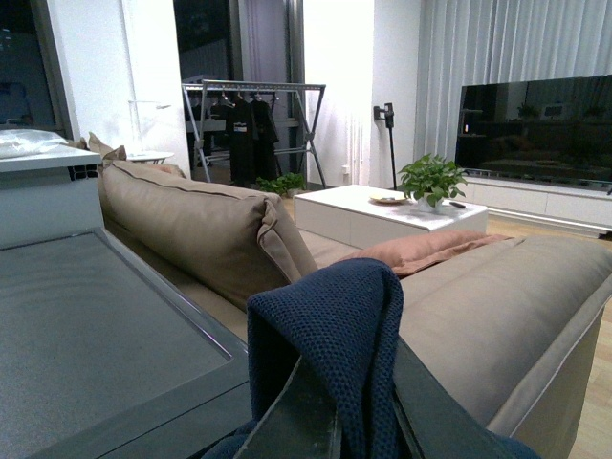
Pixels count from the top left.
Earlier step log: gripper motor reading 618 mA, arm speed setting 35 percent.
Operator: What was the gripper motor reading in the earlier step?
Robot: The gripper motor reading was 618 mA.
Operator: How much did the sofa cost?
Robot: Can't tell from the photo.
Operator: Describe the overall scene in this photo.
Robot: This is a living room with a beige sofa, a white low table with a leafy green plant on it, and a large dark TV screen on the right. Dark clothes hang on a metal rack near the window in the background. In the foreground, the gripper is holding a dark blue piece of fabric next to a grey flat surface.
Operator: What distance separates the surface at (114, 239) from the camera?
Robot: Approx. 57.0 cm
